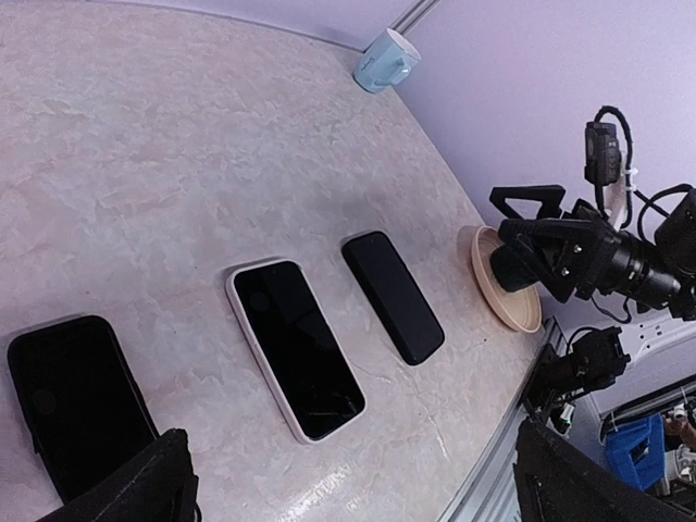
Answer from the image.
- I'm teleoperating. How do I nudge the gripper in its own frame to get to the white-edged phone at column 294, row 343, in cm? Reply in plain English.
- Using the gripper's own axes, the move from the fingertips to the white-edged phone at column 294, row 343 is 4.4 centimeters to the left, 10.3 centimeters down and 17.8 centimeters forward.
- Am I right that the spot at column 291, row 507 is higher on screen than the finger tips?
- Nope.
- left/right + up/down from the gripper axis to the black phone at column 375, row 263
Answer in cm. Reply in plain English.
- Aligning the claw with the black phone at column 375, row 263 in the gripper's own frame takes 2.9 centimeters to the right and 10.0 centimeters down.
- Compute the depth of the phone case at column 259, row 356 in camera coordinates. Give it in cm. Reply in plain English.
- The phone case at column 259, row 356 appears at a camera distance of 27.8 centimeters.
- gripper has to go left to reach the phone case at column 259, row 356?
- Yep
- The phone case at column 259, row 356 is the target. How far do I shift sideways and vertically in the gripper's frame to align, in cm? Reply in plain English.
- The alignment correction needed for the phone case at column 259, row 356 in the gripper frame is 6.8 centimeters to the left and 9.9 centimeters down.
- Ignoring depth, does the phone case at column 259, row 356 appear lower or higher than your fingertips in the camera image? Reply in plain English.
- In the camera image, the phone case at column 259, row 356 appears higher than the fingertips.
